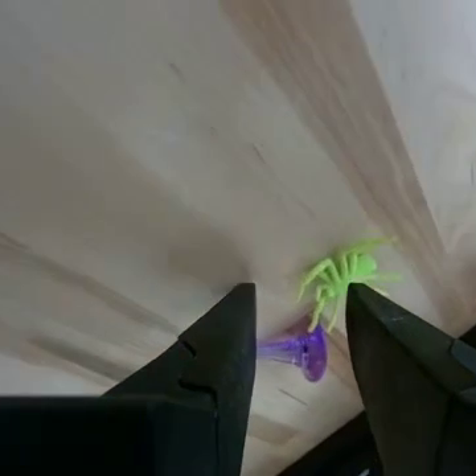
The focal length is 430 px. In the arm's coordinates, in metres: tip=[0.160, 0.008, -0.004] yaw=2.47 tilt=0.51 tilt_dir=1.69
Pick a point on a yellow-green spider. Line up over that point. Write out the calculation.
Yellow-green spider: pixel (345, 270)
Spot straight below the gripper: (295, 279)
Offset right in the picture ≈ 0.015 m
Offset up in the picture ≈ -0.002 m
Picture right, in the arm's axes = (cos(yaw), sin(yaw)) = (cos(2.47), sin(2.47)) = (-0.783, 0.622)
Picture up, in the arm's axes = (-sin(yaw), cos(yaw)) = (-0.622, -0.783)
Move = offset right × picture right + offset up × picture up = 0.015 × (-0.783, 0.622) + (-0.002) × (-0.622, -0.783) = (-0.011, 0.011) m
New position = tip + move = (0.160, 0.008) + (-0.011, 0.011) = (0.149, 0.019) m
Length of the move = √((-0.011)² + 0.011²) = 0.016 m
Lined up before the move (within 0.02 m)? 0.016 < 0.02, so yes
